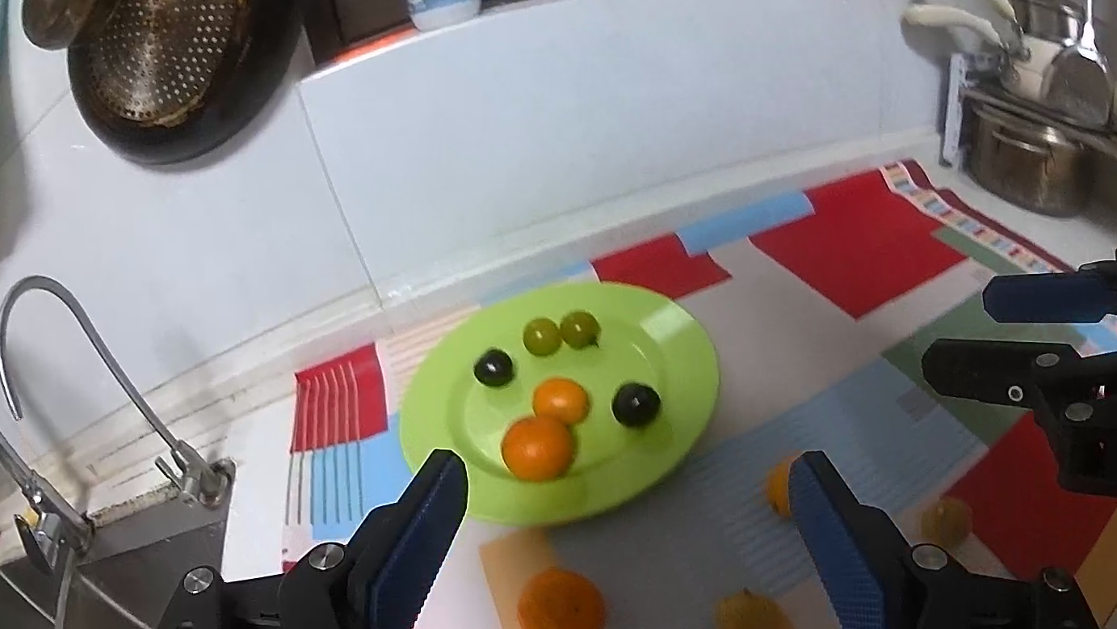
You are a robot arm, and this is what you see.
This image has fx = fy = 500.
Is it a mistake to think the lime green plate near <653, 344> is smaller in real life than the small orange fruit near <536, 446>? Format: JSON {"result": "yes"}
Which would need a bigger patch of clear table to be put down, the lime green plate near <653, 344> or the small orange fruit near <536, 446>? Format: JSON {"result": "the lime green plate"}
